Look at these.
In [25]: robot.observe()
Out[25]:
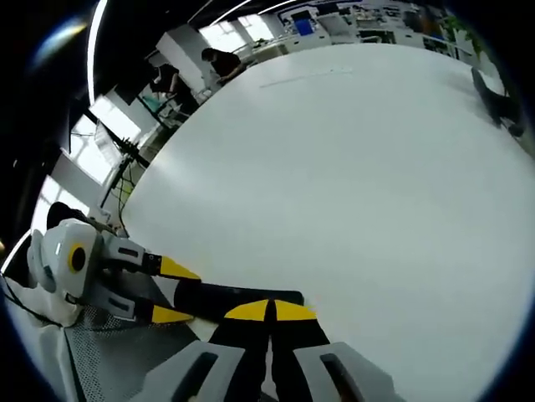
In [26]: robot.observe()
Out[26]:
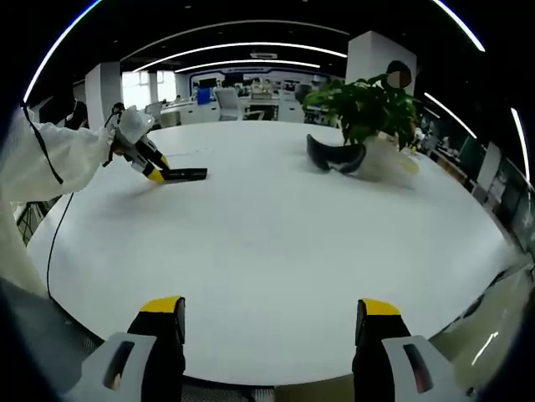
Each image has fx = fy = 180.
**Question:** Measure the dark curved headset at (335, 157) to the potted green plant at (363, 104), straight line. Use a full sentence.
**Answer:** distance from the dark curved headset at (335, 157) to the potted green plant at (363, 104) is roughly 17.8 cm

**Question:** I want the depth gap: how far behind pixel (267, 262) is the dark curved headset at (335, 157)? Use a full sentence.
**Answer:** Compared with pixel (267, 262), the dark curved headset at (335, 157) is farther from the lens by 23.2 cm.

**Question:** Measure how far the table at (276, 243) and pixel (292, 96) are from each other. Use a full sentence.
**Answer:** In the real scene, the table at (276, 243) and pixel (292, 96) are separated by 338.9 cm, point to point.

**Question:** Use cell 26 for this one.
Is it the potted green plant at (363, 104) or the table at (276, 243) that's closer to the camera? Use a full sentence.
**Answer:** Between the potted green plant at (363, 104) and the table at (276, 243), the lens is nearest to the table.

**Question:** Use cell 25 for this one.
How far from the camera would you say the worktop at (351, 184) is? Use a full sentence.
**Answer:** From where the picture was taken, the worktop at (351, 184) is about 15.8 cm away.

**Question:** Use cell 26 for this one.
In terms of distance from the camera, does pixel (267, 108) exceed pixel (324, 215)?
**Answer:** Yes

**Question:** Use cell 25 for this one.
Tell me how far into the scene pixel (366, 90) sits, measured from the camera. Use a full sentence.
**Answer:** Along the camera's viewing axis, pixel (366, 90) is 22.3 cm out.

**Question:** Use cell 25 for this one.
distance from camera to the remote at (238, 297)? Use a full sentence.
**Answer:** The scene depth at the remote at (238, 297) is 14.2 cm.

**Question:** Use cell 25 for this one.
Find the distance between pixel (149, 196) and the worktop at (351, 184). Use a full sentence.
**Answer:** The vector from pixel (149, 196) to the worktop at (351, 184) has a length of 49.3 cm.

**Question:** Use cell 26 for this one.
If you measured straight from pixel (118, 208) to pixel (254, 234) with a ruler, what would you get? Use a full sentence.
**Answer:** A straight line from pixel (118, 208) to pixel (254, 234) would be 34.0 cm long.

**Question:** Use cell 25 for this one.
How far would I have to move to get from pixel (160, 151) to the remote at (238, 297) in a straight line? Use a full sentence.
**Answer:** The real-world distance between pixel (160, 151) and the remote at (238, 297) is approximately 74.8 cm.

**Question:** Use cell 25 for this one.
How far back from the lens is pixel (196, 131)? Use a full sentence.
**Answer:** Relative to the camera, pixel (196, 131) sits at a depth of 49.1 cm.

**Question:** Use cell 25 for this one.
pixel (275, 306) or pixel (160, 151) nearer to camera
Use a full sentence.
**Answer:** Of pixel (275, 306) and pixel (160, 151), nearest the camera position is pixel (275, 306).

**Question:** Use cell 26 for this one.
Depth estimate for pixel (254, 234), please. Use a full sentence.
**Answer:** The depth of pixel (254, 234) is 27.4 cm.

